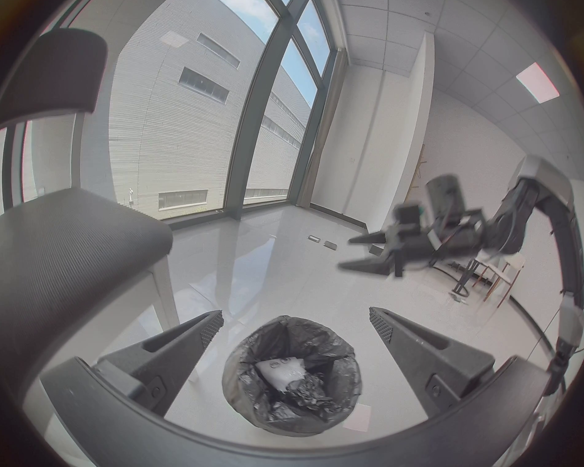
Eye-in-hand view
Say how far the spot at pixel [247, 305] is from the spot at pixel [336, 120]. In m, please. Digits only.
3.02
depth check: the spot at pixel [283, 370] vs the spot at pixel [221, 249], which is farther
spot at pixel [221, 249]
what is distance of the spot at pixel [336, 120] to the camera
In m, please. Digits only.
2.35
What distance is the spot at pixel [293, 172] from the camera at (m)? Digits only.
2.56
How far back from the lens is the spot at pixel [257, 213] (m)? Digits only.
1.75
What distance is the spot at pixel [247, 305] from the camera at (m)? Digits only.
0.61
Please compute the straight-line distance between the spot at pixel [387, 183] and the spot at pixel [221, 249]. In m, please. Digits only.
2.08
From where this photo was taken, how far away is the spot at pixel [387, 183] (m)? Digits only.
1.87
